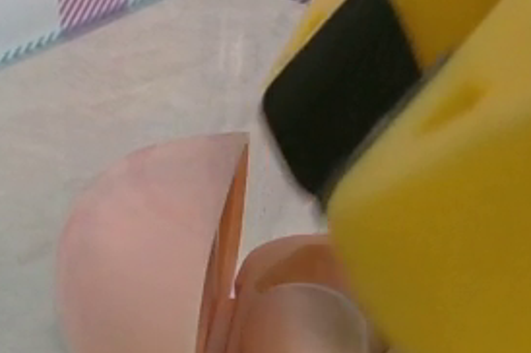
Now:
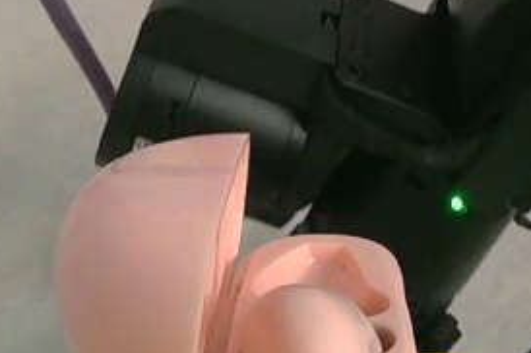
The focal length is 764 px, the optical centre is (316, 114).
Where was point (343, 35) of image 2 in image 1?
moved
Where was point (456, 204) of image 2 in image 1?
out of view
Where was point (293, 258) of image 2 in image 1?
moved
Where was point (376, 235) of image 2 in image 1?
out of view
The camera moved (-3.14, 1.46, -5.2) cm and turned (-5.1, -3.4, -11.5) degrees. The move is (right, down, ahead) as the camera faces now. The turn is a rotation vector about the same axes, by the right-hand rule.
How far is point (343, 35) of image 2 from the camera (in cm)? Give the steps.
Same point in image 1: it moved, so can't triangulate
Estimated depth ~ 20.7 cm
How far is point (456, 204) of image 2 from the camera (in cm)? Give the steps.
Same point in image 1: out of view, so can't triangulate
Estimated depth ~ 20.7 cm
